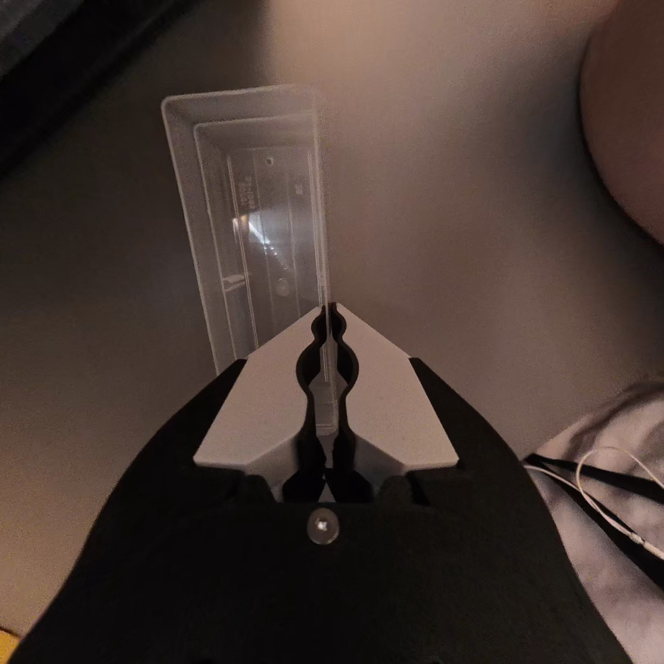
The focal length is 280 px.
(1) How much is the distance from pixel (387, 610) to pixel (603, 287)? Use inches.
Solution: 9.3 inches
(2) How much is the distance from pixel (12, 104) to pixel (484, 320)? Use inches.
Solution: 10.2 inches
(3) How much is the distance from pixel (311, 142) to pixel (186, 48)? Use inches.
Solution: 2.8 inches
(4) Is pixel (310, 231) out past 5 inches from the camera?
Solution: Yes
(5) Order pixel (12, 104) and pixel (484, 320) by distance to the camera: which is closest?
Solution: Pixel (12, 104)
